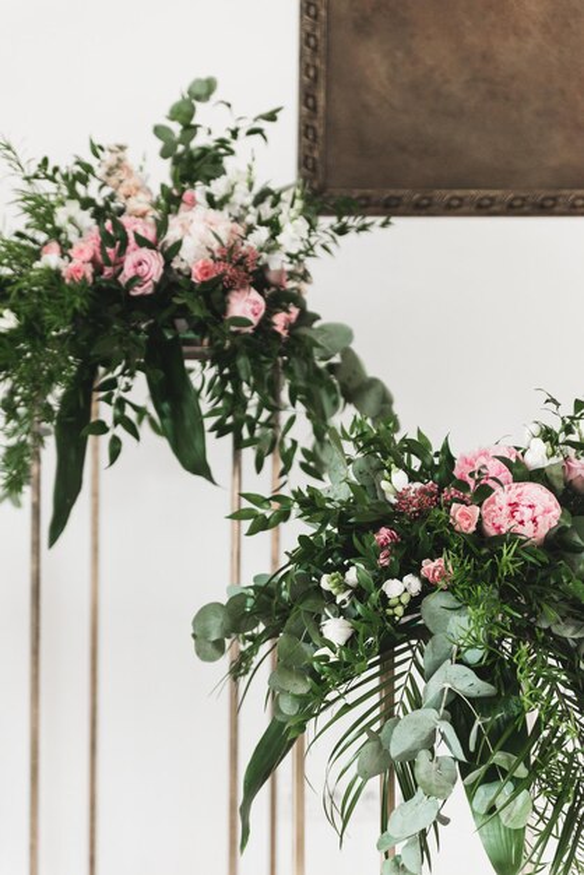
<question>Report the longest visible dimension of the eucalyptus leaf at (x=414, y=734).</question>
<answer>The longest side of the eucalyptus leaf at (x=414, y=734) is approximately 0.07 meters.</answer>
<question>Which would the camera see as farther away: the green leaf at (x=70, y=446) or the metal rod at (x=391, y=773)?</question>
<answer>Comparing how far the green leaf at (x=70, y=446) and the metal rod at (x=391, y=773) are from the camera, the farther is the green leaf.</answer>
